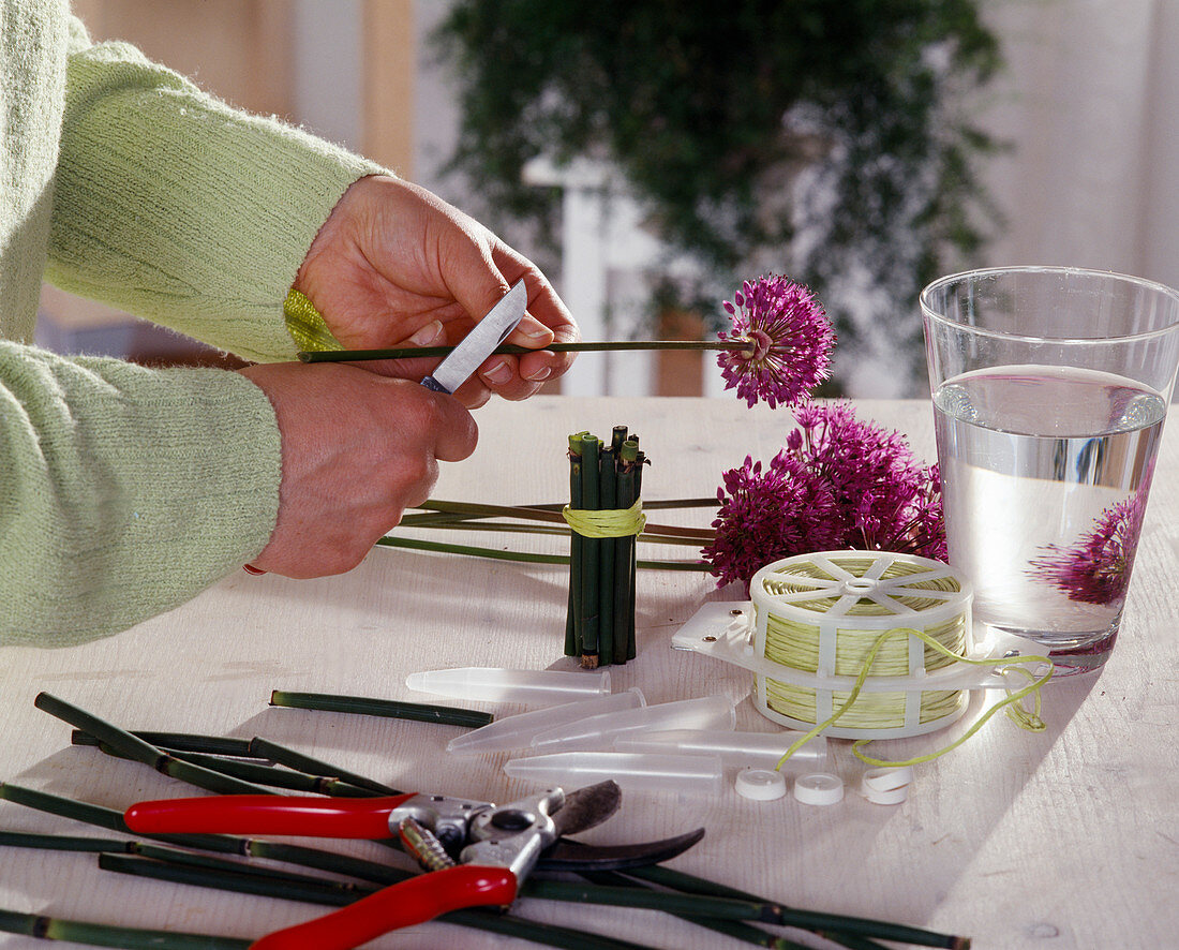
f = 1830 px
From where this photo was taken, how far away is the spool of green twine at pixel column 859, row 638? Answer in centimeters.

about 57.3 cm

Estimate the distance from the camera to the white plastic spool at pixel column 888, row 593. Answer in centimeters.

about 59.2 cm

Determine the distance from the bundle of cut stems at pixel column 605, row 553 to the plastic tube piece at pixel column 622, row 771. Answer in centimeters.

about 9.2 cm

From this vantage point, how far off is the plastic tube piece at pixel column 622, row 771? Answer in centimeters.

about 56.5 cm

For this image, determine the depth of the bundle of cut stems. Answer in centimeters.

about 63.1 cm

